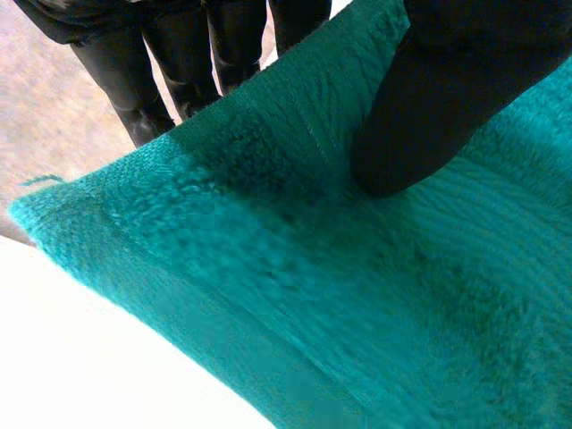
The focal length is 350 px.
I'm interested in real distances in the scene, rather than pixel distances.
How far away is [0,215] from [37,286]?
0.546 ft

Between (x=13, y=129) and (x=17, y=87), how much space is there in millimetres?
65

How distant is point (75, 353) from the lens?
440 mm

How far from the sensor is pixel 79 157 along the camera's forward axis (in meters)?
0.60

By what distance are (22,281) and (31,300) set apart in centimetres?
4.6

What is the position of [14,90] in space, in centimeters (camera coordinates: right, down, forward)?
(-41.6, -19.4, 53.1)

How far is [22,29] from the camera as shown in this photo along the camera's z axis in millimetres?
511

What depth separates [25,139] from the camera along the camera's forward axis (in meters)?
0.56

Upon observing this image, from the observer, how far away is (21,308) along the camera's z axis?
455 millimetres

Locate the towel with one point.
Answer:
(269, 269)

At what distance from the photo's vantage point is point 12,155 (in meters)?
0.56

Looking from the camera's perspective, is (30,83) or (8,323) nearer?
(8,323)

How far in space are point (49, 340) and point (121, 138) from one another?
1.127 ft

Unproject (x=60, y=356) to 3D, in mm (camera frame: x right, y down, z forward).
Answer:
(-277, 170, 425)

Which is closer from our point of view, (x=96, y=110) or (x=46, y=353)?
(x=46, y=353)

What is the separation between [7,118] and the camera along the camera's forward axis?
1.772ft

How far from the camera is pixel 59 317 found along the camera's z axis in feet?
1.57
